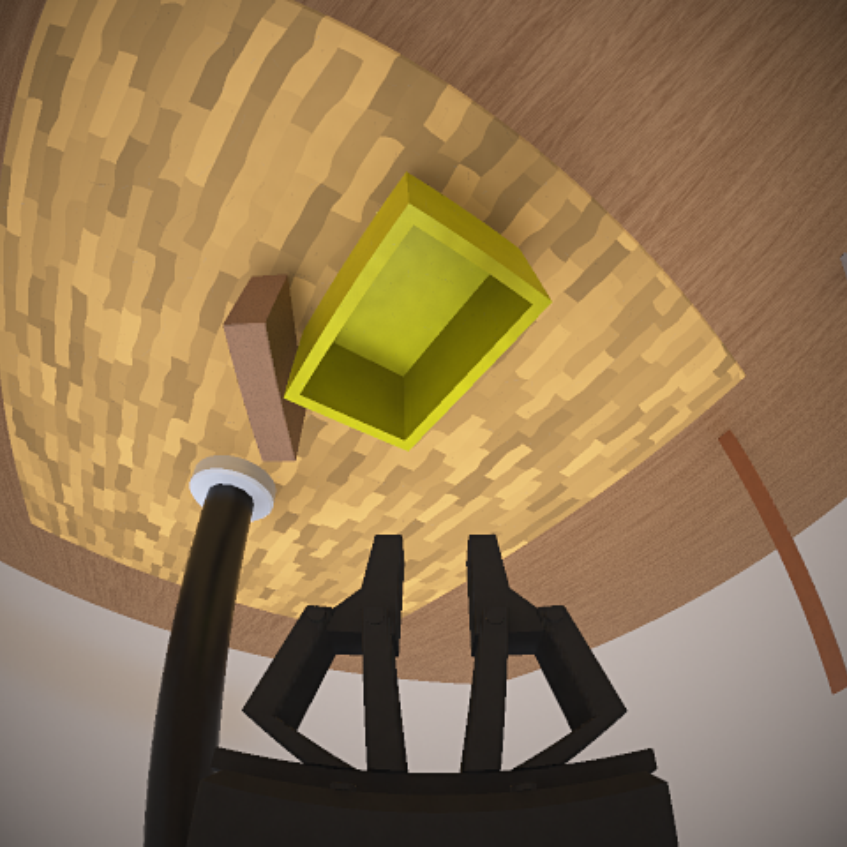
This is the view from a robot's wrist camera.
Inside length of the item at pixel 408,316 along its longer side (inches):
5
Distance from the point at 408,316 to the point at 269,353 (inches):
4
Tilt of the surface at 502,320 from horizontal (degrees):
90
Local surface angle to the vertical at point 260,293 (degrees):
0
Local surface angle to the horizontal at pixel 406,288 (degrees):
0
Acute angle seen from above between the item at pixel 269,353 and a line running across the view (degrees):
87
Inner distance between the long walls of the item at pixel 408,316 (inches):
3
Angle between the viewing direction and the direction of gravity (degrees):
45
